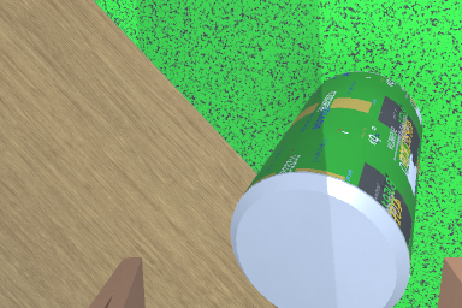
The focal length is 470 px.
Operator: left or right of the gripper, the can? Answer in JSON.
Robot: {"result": "right"}
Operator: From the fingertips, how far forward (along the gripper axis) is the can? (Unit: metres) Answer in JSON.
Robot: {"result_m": 0.052}
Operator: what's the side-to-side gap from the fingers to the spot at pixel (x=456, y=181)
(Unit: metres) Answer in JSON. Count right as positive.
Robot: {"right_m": 0.108}
